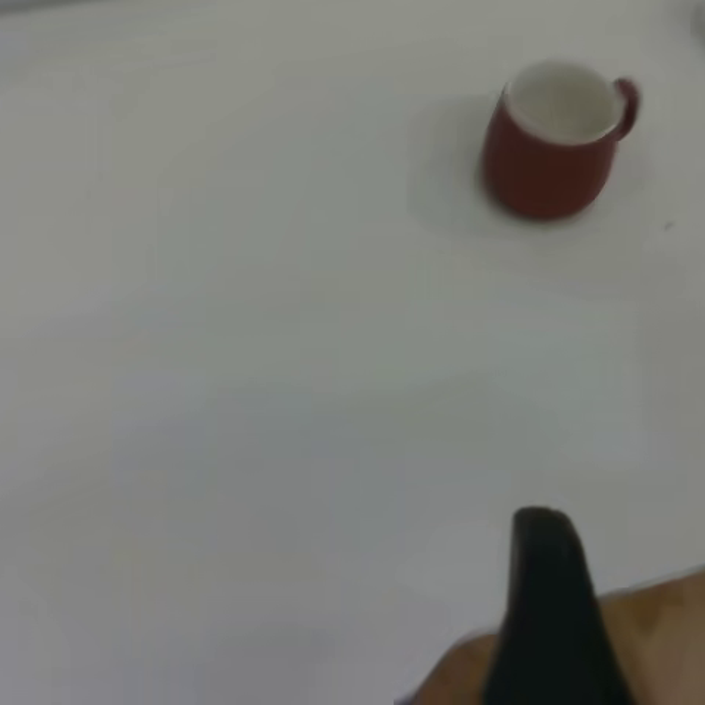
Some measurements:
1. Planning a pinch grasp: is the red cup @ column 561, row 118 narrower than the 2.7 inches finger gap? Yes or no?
No.
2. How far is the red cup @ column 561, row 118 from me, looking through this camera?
About 630 millimetres.
